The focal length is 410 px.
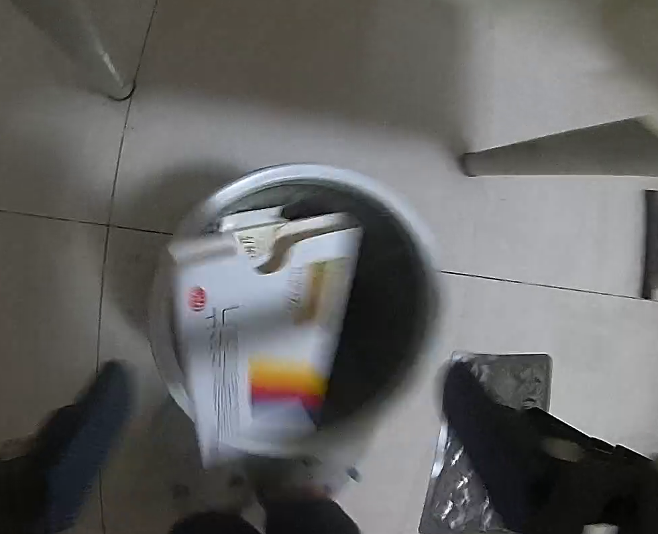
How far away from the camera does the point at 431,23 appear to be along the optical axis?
2.058 ft

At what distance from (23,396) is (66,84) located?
0.478 meters

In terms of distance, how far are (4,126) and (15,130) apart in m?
0.021

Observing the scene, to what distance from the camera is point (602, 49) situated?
81.0 centimetres

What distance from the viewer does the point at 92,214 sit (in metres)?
0.493

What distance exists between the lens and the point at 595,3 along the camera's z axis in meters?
0.796

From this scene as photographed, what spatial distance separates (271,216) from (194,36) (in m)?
0.325

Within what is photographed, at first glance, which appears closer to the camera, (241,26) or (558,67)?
(241,26)

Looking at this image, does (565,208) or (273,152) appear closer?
(273,152)

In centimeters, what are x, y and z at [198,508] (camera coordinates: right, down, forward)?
(-17.9, 35.7, 50.5)

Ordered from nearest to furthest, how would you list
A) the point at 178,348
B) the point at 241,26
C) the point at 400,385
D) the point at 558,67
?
the point at 178,348
the point at 400,385
the point at 241,26
the point at 558,67

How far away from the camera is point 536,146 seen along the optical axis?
50.3 cm

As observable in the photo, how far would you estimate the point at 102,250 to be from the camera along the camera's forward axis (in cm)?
50.5

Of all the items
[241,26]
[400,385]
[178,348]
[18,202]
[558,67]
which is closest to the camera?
[178,348]

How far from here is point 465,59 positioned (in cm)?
65.8

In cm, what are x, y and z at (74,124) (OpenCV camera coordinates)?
(-35.0, -19.7, 46.7)

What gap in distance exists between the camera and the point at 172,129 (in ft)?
1.691

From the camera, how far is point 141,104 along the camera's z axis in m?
0.496

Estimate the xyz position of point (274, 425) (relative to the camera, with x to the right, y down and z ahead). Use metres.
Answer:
(-0.045, 0.139, 0.339)

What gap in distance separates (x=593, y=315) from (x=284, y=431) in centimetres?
88.3

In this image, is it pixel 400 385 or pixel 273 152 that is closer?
pixel 400 385

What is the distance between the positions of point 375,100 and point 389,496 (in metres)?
0.729

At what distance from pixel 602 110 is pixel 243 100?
34.72 inches
